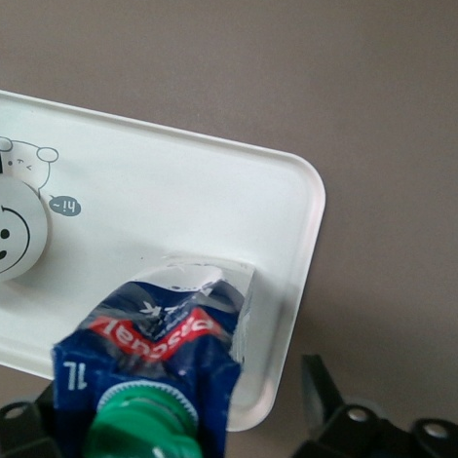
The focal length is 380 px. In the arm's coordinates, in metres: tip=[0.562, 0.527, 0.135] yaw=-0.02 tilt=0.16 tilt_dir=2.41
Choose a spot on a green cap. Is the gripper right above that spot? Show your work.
Green cap: at (145, 421)
Where the gripper would land: (202, 365)
Offset right in the image ≈ -0.003 m
Offset up in the image ≈ 0.010 m (measured in the arm's xy plane; from this camera angle, the point appears below the landing spot)
Image right, in the arm's axes = (cos(yaw), sin(yaw)) = (cos(-0.02), sin(-0.02)) = (1.000, -0.020)
Image up, in the arm's axes = (-sin(yaw), cos(yaw)) = (0.020, 1.000)
Move = offset right × image right + offset up × image up = -0.003 × (1.000, -0.020) + 0.010 × (0.020, 1.000) = (-0.003, 0.010) m
Target = tip + move = (0.562, 0.527) + (-0.003, 0.010) = (0.559, 0.537) m
Distance to move = √((-0.003)² + 0.010²) = 0.010 m
Lined up (within 0.02 m)? 0.010 < 0.02, so yes
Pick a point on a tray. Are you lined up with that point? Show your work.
Tray: at (134, 193)
Where the gripper would land: (202, 365)
Offset right in the image ≈ -0.077 m
Offset up in the image ≈ 0.087 m
Image right, in the arm's axes = (cos(yaw), sin(yaw)) = (cos(-0.02), sin(-0.02)) = (1.000, -0.020)
Image up, in the arm's axes = (-sin(yaw), cos(yaw)) = (0.020, 1.000)
Move = offset right × image right + offset up × image up = -0.077 × (1.000, -0.020) + 0.087 × (0.020, 1.000) = (-0.075, 0.089) m
Target = tip + move = (0.562, 0.527) + (-0.075, 0.089) = (0.487, 0.616) m
Distance to move = √((-0.075)² + 0.089²) = 0.116 m
Lined up (within 0.02 m)? 0.116 ≥ 0.02, so no
